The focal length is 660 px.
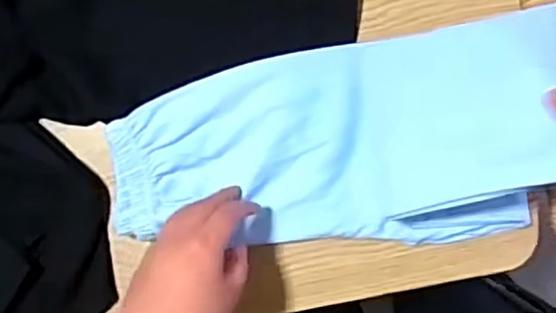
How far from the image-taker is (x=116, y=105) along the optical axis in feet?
1.931

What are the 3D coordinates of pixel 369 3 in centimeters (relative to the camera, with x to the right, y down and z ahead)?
(8.0, -13.3, 55.9)

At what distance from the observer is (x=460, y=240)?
21.63 inches

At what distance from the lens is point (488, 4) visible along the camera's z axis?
0.551m

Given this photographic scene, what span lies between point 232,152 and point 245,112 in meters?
0.035

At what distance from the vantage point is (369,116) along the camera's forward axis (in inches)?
21.70

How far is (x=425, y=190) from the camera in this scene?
1.775 feet

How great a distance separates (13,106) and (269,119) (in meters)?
0.214

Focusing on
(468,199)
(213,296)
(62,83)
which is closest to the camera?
(213,296)

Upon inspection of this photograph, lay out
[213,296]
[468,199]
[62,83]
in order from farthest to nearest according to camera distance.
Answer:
[62,83]
[468,199]
[213,296]

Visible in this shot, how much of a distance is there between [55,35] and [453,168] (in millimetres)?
352

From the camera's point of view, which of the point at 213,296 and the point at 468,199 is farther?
the point at 468,199

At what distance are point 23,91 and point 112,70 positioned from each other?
0.073 meters

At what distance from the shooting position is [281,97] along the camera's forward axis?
55.6 centimetres

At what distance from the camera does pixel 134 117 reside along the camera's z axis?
0.566m

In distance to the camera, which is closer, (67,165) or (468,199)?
(468,199)

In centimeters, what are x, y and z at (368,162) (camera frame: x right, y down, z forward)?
(7.7, 0.5, 55.3)

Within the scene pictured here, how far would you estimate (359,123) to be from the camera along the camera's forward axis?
553 mm

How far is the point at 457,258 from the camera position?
0.550 m

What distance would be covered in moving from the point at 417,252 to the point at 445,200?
54mm

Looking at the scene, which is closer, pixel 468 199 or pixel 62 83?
pixel 468 199

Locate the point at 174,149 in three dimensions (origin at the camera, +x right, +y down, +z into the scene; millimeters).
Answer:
(-82, -7, 559)

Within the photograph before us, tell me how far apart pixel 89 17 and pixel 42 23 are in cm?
3.7
